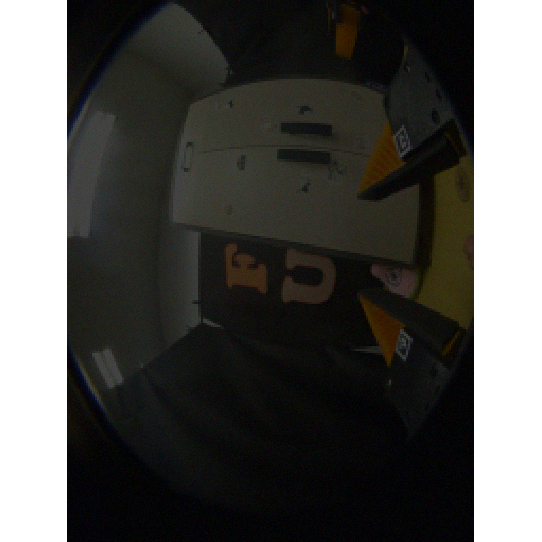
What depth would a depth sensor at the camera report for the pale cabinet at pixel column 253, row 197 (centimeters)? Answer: 50.0 cm.
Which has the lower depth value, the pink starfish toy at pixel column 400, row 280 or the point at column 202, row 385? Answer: The pink starfish toy at pixel column 400, row 280.
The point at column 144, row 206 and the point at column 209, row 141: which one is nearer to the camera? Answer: The point at column 209, row 141.
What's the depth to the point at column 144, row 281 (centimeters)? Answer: 145.4 cm.
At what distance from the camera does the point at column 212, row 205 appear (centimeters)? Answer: 54.3 cm.
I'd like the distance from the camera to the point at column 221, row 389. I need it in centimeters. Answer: 66.2 cm.
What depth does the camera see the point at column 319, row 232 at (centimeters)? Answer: 47.1 cm.
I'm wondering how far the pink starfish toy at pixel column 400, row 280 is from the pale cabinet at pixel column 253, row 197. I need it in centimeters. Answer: 65.6 cm.
